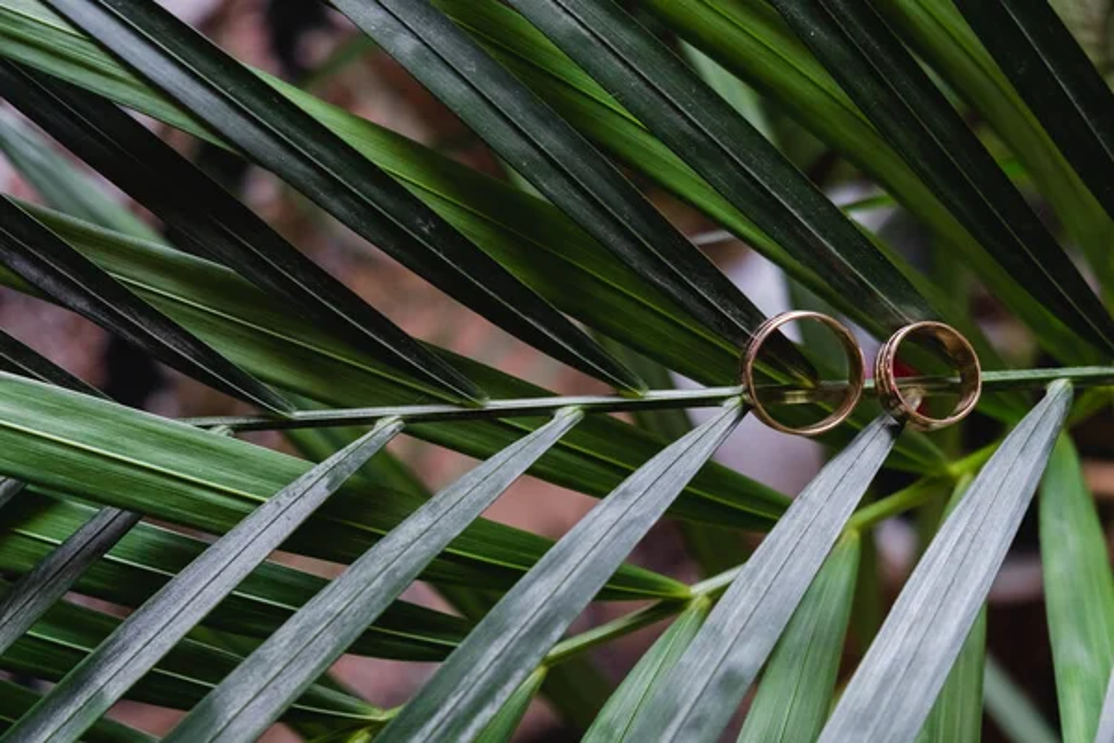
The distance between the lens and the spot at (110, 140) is 27.7 centimetres.
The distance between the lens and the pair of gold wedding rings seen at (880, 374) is 27.9 centimetres.
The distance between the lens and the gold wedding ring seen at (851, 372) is 29.0 centimetres.
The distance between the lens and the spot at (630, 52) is 28.2 centimetres.
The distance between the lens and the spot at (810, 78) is 30.7 centimetres.
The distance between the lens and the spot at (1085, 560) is 30.6 centimetres.
